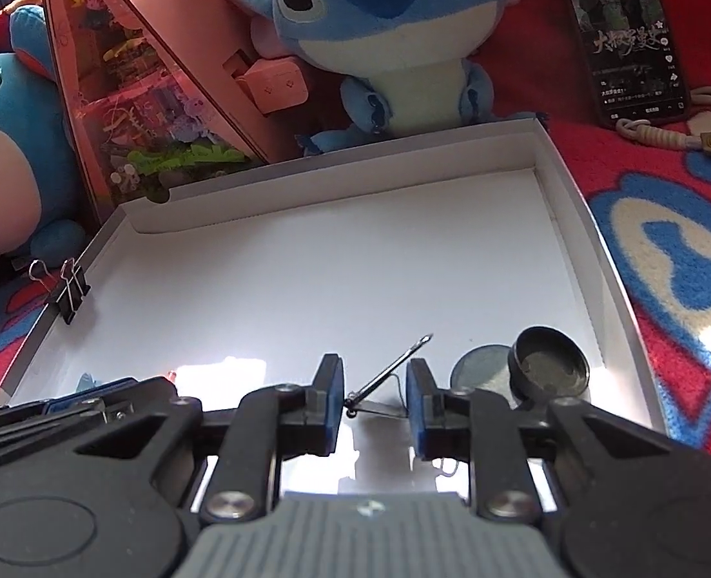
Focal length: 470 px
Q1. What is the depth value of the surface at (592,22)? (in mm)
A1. 275

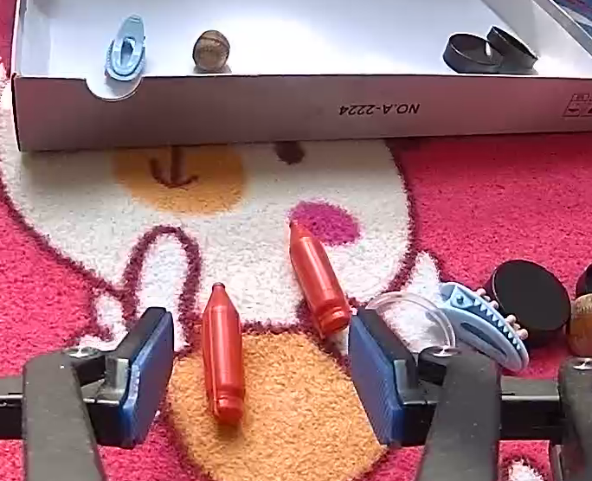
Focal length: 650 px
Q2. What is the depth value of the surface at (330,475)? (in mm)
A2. 171

